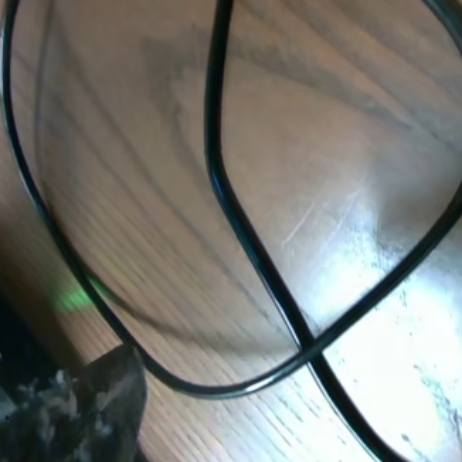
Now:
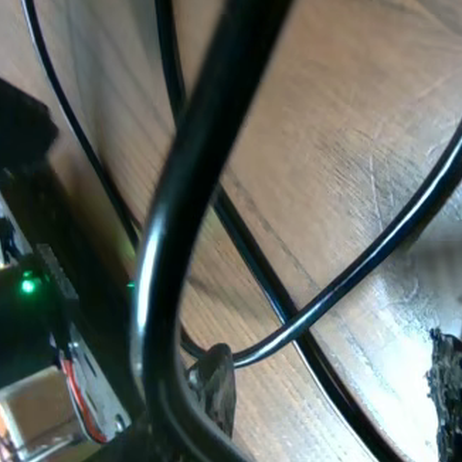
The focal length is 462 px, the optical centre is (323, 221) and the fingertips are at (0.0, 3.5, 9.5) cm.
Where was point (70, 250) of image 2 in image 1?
out of view
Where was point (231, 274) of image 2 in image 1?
[216, 318]
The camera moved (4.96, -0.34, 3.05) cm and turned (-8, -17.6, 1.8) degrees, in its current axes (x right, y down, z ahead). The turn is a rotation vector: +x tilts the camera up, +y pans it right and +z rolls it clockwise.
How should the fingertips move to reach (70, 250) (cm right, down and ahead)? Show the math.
Same point in image 1: out of view, so can't triangulate
Estimated depth ≈ 26.5 cm
Right of the camera ≈ -14.7 cm
Down from the camera ≈ 1.6 cm
Offset = (right, down, depth) − fingertips = (-14.7, 1.6, 26.5) − (0.0, 3.5, 9.5) = (-14.7, -1.9, 17.0) cm
Is that point where the fingertips would close? no
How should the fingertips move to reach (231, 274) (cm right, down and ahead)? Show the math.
Same point in image 1: (216, 318)
Lens distortion: small
With the camera's turn undone = (216, 318) rotated by (8, 17.6, -1.8) degrees = (363, 251)
Parallax in x = 363 − 231 = 132 px
Pixels from centre = 363 − 323 = 40 px
Depth = (focal length × move right − pixels from centre × move ahead) ÷ parallax = (462 × 4.96 − 40 × 3.05) ÷ 132 = (2291.52 − 122) ÷ 132 = 2169.52 ÷ 132 = 16.4 cm
Right of the camera = (x − centre x) × depth ÷ focal length = (231 − 323) × 16.4 ÷ 462 = -3.3 cm
Down from the camera = (y − centre y) × depth ÷ focal length = (274 − 221) × 16.4 ÷ 462 = 1.9 cm
Offset = (right, down, depth) − fingertips = (-3.3, 1.9, 16.4) − (0.0, 3.5, 9.5) = (-3.3, -1.6, 6.9) cm
Is that point where the fingertips would close? no
